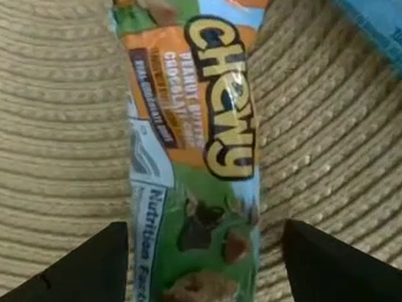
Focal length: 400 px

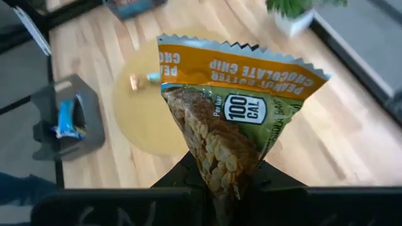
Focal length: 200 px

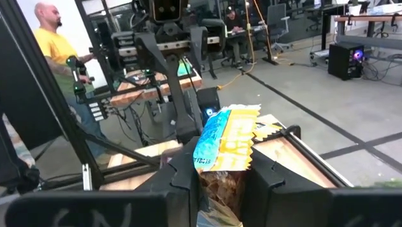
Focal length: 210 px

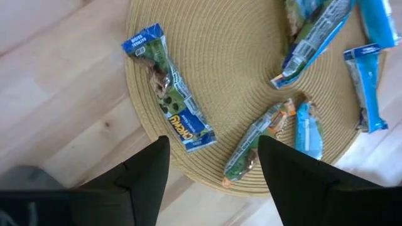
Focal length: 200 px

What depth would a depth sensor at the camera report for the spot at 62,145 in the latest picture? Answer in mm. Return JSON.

{"result_mm": 200}

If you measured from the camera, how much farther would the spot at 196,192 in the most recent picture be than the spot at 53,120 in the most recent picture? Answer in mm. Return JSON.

{"result_mm": 60}

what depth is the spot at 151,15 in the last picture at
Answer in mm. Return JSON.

{"result_mm": 201}

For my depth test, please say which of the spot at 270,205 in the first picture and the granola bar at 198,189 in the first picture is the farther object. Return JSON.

{"result": "spot at 270,205 in the first picture"}

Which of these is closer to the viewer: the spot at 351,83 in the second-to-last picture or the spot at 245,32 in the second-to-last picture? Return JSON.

{"result": "spot at 351,83 in the second-to-last picture"}

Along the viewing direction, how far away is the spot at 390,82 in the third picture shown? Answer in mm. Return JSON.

{"result_mm": 2825}

